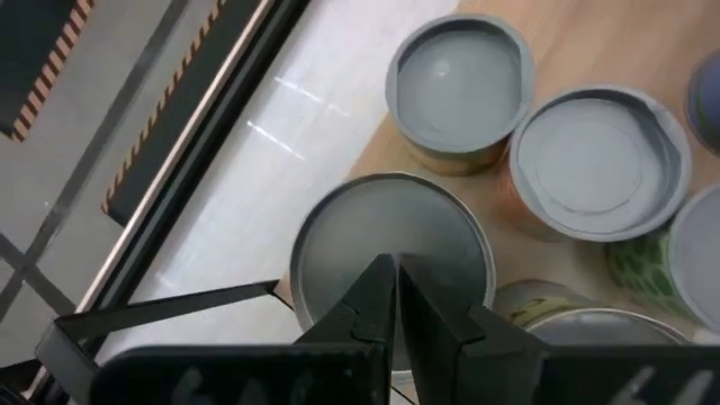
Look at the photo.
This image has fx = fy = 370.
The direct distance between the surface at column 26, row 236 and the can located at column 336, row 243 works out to 190.7 cm.
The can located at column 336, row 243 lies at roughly 12.7 cm from the camera.
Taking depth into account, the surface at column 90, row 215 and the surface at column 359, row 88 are 151.9 cm apart.
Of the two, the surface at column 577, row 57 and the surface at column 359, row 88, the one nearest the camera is the surface at column 577, row 57.
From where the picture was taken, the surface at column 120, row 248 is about 30.7 cm away.
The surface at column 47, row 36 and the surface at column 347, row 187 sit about 206.7 cm from each other.
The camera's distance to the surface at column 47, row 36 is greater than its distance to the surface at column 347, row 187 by 140.7 cm.
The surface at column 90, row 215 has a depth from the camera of 138.0 cm.
